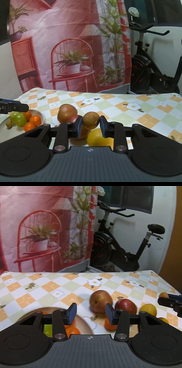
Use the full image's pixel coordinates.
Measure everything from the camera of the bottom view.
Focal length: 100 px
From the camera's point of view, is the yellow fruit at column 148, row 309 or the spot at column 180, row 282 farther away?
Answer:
the spot at column 180, row 282
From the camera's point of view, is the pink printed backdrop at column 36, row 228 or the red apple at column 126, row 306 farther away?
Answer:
the pink printed backdrop
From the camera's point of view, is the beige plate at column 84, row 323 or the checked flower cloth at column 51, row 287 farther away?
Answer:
the checked flower cloth
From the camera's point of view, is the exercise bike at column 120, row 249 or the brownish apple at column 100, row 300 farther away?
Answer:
the exercise bike
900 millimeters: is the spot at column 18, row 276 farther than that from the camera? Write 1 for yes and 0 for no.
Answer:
0
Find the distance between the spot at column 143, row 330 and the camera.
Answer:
6.0 centimeters
